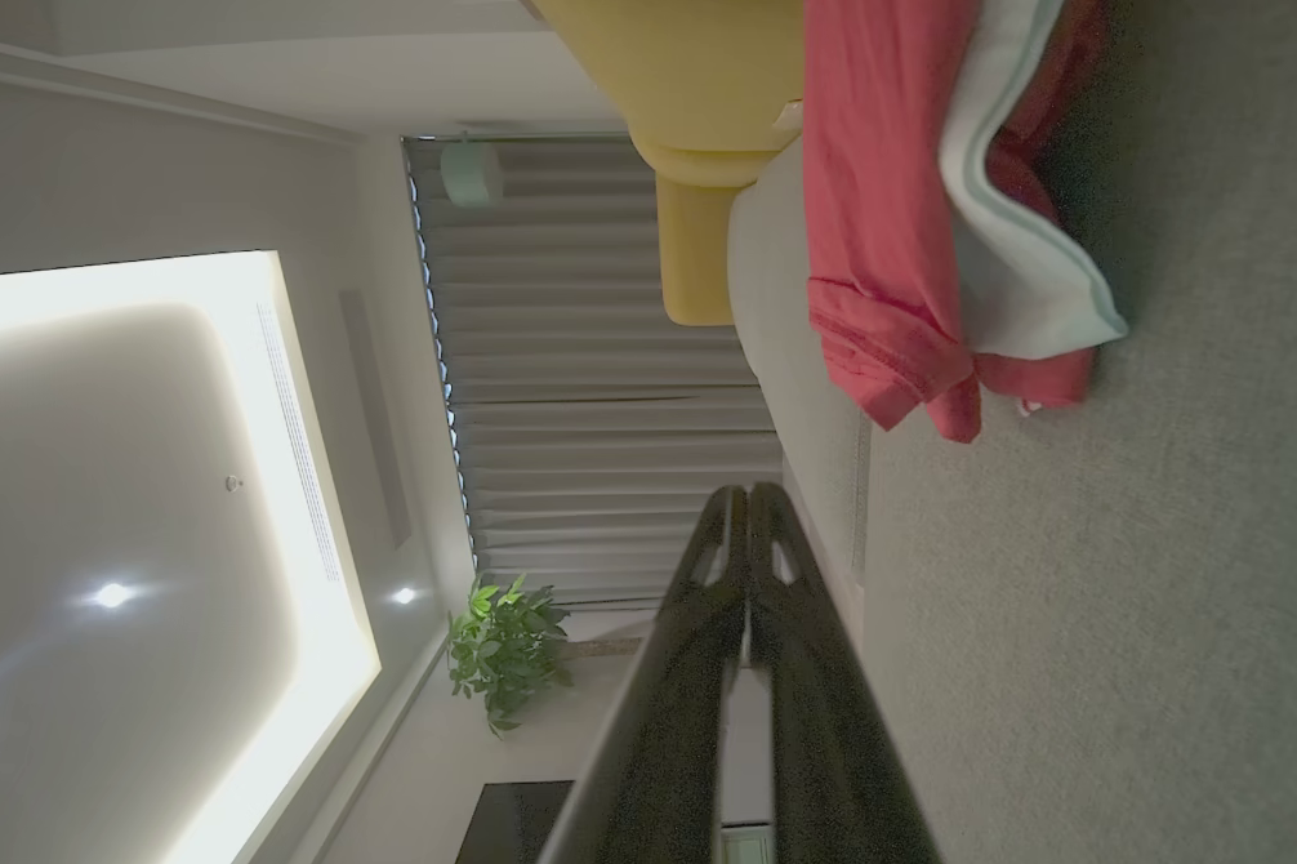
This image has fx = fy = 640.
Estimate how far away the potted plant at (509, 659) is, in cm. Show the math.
Real size ≈ 77.0 cm
Endpoints: (507, 589), (512, 729)
Apparent size = √((512 − 507)² + (729 − 589)²) = 140 px
Depth = focal length × real size ÷ apparent size = 640 × 77.0 ÷ 140 = 352.0 cm
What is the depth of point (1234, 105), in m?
0.132
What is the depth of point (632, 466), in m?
4.127
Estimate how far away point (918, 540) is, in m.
0.321
